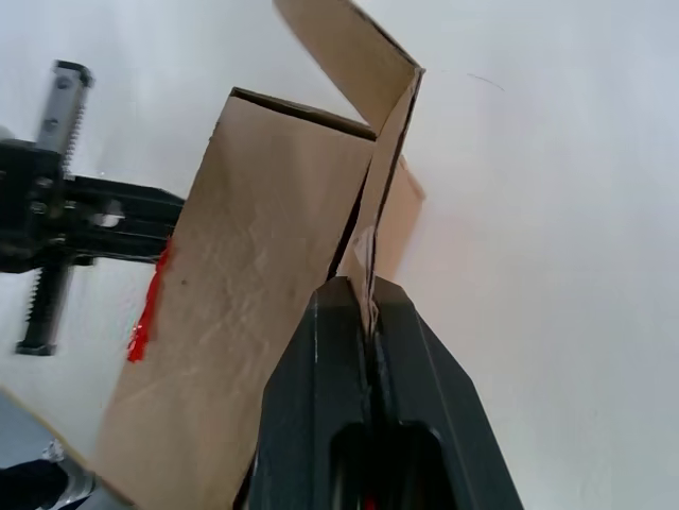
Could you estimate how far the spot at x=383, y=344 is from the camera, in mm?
The distance between the lens and the spot at x=383, y=344 is 65 millimeters.

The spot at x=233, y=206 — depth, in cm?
The camera sees the spot at x=233, y=206 at a depth of 12.4 centimeters.

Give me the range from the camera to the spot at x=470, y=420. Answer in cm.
The spot at x=470, y=420 lies at roughly 6.0 centimeters from the camera.

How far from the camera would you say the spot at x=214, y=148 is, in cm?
The spot at x=214, y=148 appears at a camera distance of 12.4 centimeters.

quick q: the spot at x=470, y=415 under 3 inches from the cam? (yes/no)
Yes

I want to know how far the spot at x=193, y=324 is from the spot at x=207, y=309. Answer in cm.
The straight-line distance between the spot at x=193, y=324 and the spot at x=207, y=309 is 0.7 centimeters.

